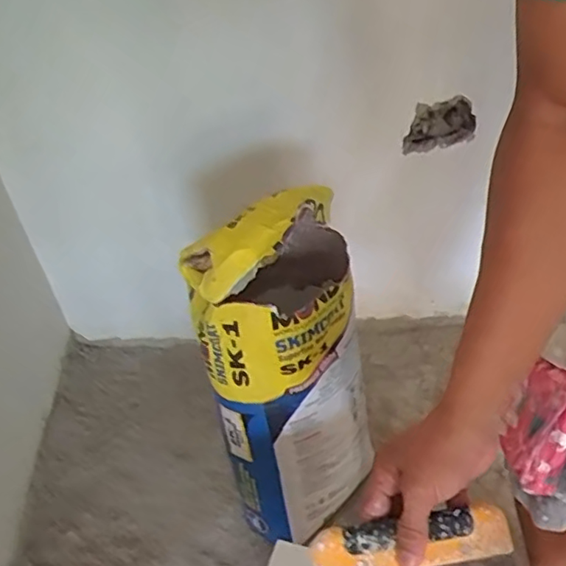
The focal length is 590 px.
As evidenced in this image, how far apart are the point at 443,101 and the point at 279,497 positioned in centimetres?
75.9

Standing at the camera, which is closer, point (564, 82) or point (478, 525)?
point (564, 82)

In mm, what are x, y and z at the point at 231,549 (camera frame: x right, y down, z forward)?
(-90, 467, 1027)

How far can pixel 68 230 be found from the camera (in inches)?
39.29

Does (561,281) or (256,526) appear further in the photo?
(256,526)

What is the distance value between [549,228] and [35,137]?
58.3cm

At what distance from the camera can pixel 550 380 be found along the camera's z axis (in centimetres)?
52.8

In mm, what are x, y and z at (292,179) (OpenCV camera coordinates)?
(20, -210, 1185)

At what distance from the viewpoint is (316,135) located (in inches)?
45.49

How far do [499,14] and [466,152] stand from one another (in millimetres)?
248

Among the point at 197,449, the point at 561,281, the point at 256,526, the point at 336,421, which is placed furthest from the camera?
the point at 197,449

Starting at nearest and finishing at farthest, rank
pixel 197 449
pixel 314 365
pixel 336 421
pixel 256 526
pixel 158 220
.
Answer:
pixel 314 365
pixel 336 421
pixel 256 526
pixel 197 449
pixel 158 220

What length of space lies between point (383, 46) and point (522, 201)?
77.8 centimetres

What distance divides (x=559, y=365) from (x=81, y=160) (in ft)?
2.38

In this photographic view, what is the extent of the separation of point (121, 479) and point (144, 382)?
0.843 ft

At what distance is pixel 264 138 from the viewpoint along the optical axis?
1080 millimetres

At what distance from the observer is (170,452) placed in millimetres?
1217

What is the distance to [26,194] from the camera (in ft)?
2.58

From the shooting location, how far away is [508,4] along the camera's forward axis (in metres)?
1.06

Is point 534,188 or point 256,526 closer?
point 534,188

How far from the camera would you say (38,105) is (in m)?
0.66

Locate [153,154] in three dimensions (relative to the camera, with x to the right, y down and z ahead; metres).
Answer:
(-0.267, -0.266, 1.209)

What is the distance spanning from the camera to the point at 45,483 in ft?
3.78
